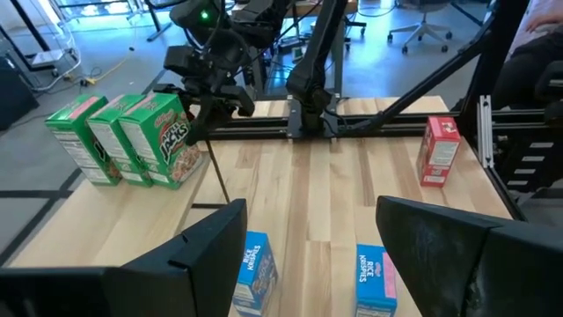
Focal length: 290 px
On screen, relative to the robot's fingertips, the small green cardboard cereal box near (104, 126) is higher.
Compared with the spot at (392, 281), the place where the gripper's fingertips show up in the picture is higher.
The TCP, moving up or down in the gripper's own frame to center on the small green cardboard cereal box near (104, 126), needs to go 1.0 inches down.
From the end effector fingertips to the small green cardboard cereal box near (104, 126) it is 13.8 inches.
